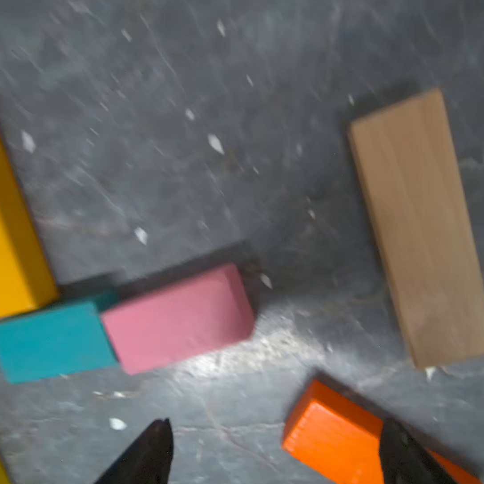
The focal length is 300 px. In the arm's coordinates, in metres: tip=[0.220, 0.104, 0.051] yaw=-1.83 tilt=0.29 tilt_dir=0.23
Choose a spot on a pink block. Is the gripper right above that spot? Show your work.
Pink block: at (178, 319)
Spot straight below the gripper: (299, 359)
Offset right in the image: about -0.050 m
Offset up in the image: about 0.021 m
Image right, in the arm's axes = (cos(yaw), sin(yaw)) = (cos(-1.83), sin(-1.83)) = (-0.256, -0.967)
Image up, in the arm's axes = (-sin(yaw), cos(yaw)) = (0.967, -0.256)
Move = offset right * image right + offset up * image up = -0.050 * (-0.256, -0.967) + 0.021 * (0.967, -0.256) = (0.033, 0.043) m
Goal = tip + move = (0.220, 0.104) + (0.033, 0.043) = (0.253, 0.147) m
Length of the move = sqrt(0.033^2 + 0.043^2) = 0.054 m
Lined up (within 0.02 m)? 0.054 >= 0.02, so no
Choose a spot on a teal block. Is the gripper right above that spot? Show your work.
Teal block: at (51, 342)
Spot straight below the gripper: (299, 359)
Offset right in the image: about -0.111 m
Offset up in the image: about 0.008 m
Image right, in the arm's axes = (cos(yaw), sin(yaw)) = (cos(-1.83), sin(-1.83)) = (-0.256, -0.967)
Image up, in the arm's axes = (-sin(yaw), cos(yaw)) = (0.967, -0.256)
Move = offset right * image right + offset up * image up = -0.111 * (-0.256, -0.967) + 0.008 * (0.967, -0.256) = (0.036, 0.105) m
Goal = tip + move = (0.220, 0.104) + (0.036, 0.105) = (0.256, 0.209) m
Length of the move = sqrt(0.036^2 + 0.105^2) = 0.111 m
Lined up (within 0.02 m)? 0.111 >= 0.02, so no
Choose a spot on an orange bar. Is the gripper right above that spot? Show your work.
Orange bar: at (336, 444)
Spot straight below the gripper: (299, 359)
Offset right in the image: about 0.018 m
Offset up in the image: about -0.029 m
Image right, in the arm's axes = (cos(yaw), sin(yaw)) = (cos(-1.83), sin(-1.83)) = (-0.256, -0.967)
Image up, in the arm's axes = (-sin(yaw), cos(yaw)) = (0.967, -0.256)
Move = offset right * image right + offset up * image up = 0.018 * (-0.256, -0.967) + (-0.029) * (0.967, -0.256) = (-0.033, -0.010) m
Goal = tip + move = (0.220, 0.104) + (-0.033, -0.010) = (0.187, 0.094) m
Length of the move = sqrt((-0.033)^2 + (-0.010)^2) = 0.034 m
Lined up (within 0.02 m)? 0.034 >= 0.02, so no
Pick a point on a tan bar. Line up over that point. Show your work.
Tan bar: at (420, 227)
Spot straight below the gripper: (299, 359)
Offset right in the image: about 0.043 m
Offset up in the image: about 0.059 m
Image right, in the arm's axes = (cos(yaw), sin(yaw)) = (cos(-1.83), sin(-1.83)) = (-0.256, -0.967)
Image up, in the arm's axes = (-sin(yaw), cos(yaw)) = (0.967, -0.256)
Move = offset right * image right + offset up * image up = 0.043 * (-0.256, -0.967) + 0.059 * (0.967, -0.256) = (0.046, -0.057) m
Goal = tip + move = (0.220, 0.104) + (0.046, -0.057) = (0.266, 0.047) m
Length of the move = sqrt(0.046^2 + (-0.057)^2) = 0.073 m
Lined up before moving (within 0.02 m)? 0.073 >= 0.02, so no
